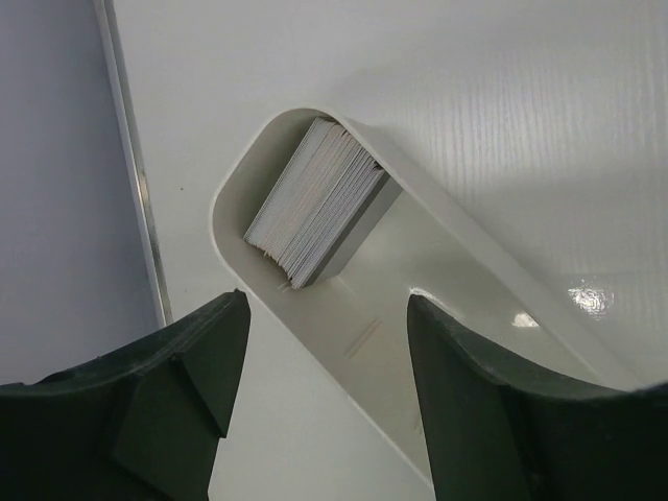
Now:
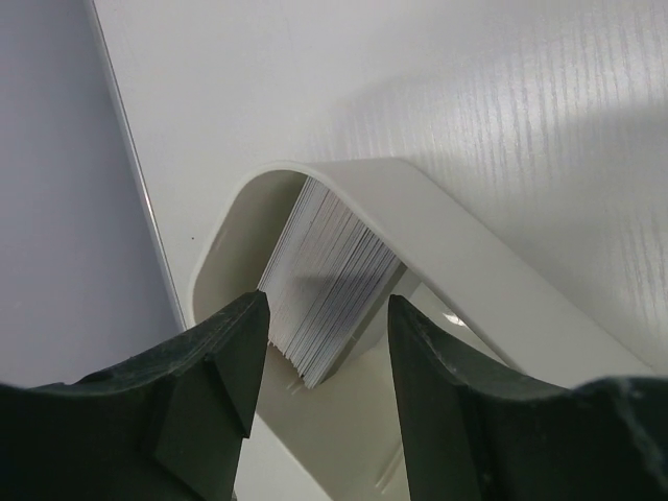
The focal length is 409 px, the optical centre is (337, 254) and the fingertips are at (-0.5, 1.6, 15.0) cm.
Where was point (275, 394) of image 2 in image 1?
[268, 291]
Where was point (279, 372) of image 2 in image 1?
[273, 275]
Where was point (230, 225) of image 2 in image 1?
[249, 158]
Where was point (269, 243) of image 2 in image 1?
[273, 176]
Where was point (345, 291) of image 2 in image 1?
[333, 207]
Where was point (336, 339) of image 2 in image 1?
[320, 248]
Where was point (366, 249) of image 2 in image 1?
[355, 171]
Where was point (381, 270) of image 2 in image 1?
[363, 187]
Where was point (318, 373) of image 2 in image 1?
[304, 275]
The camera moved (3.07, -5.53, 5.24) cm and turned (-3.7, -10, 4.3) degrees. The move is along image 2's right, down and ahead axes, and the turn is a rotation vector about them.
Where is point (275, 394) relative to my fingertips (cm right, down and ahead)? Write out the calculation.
Same point in image 1: (268, 291)
Lens distortion: small
Without the rotation = (268, 291) rotated by (3.7, 10, -4.3) degrees = (342, 266)
Parallax in y = 266 − 394 = -128 px
Pixels from centre = 266 − 254 = 12 px
Depth = (focal length × move down − pixels from centre × move ahead) / parallax = (409 × (-5.53) − 12 × 5.24) / (-128) = (-2261.77 − 62.88) / (-128) = -2324.65 / (-128) = 18.2 cm
Right of the camera = (x − centre x) × depth / focal length = (275 − 337) × 18.2 / 409 = -2.8 cm
Down from the camera = (y − centre y) × depth / focal length = (394 − 254) × 18.2 / 409 = 6.2 cm
Offset = (right, down, depth) − fingertips = (-2.8, 6.2, 18.2) − (-0.5, 1.6, 15.0) = (-2.3, 4.6, 3.2) cm
Is that point where the fingertips would close? no
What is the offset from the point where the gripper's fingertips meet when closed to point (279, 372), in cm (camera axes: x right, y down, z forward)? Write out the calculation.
Same point in image 1: (273, 275)
Lens distortion: small
Without the rotation = (273, 275) rotated by (3.7, 10, -4.3) degrees = (346, 250)
Parallax in y = 250 − 372 = -122 px
Pixels from centre = 250 − 254 = -4 px
Depth = (focal length × move down − pixels from centre × move ahead) / parallax = (409 × (-5.53) − (-4) × 5.24) / (-122) = (-2261.77 − (-20.96)) / (-122) = -2240.81 / (-122) = 18.4 cm
Right of the camera = (x − centre x) × depth / focal length = (279 − 337) × 18.4 / 409 = -2.6 cm
Down from the camera = (y − centre y) × depth / focal length = (372 − 254) × 18.4 / 409 = 5.3 cm
Offset = (right, down, depth) − fingertips = (-2.6, 5.3, 18.4) − (-0.5, 1.6, 15.0) = (-2.1, 3.7, 3.4) cm
Is that point where the fingertips would close? no
